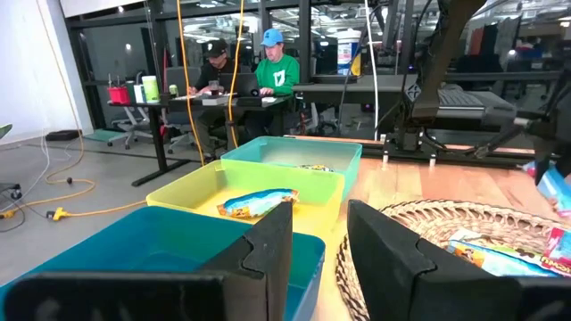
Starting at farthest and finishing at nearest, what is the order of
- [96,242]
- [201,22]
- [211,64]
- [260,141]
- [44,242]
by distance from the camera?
[201,22] > [211,64] > [44,242] > [260,141] > [96,242]

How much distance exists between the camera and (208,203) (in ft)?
1.72

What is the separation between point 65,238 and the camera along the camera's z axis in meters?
1.92

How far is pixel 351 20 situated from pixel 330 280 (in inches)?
128.88

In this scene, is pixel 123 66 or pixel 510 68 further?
pixel 123 66

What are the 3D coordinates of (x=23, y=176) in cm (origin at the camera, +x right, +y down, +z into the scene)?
(-279.7, 12.9, 302.0)

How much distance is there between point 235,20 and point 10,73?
2932 millimetres

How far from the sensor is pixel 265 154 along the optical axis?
737 millimetres

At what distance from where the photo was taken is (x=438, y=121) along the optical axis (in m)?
0.95

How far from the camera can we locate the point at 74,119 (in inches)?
168.37

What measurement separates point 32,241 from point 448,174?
2.47 m

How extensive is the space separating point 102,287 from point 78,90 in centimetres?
540.6

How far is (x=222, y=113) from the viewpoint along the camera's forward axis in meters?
2.84

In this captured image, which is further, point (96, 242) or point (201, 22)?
point (201, 22)

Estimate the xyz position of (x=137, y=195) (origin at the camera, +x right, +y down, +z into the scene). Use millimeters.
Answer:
(-1310, 278, 2505)

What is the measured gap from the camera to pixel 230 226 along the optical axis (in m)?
0.34

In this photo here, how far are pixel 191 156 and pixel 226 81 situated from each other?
1257 millimetres

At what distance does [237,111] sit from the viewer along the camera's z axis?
218.9 centimetres

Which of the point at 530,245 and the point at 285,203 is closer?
the point at 285,203

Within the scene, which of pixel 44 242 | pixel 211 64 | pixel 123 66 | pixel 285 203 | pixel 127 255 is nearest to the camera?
pixel 285 203

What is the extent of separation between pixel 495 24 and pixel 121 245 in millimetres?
4052

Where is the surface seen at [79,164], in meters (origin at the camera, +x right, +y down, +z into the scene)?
(-2.418, 0.007, 3.319)

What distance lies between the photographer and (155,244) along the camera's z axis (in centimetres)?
39.1
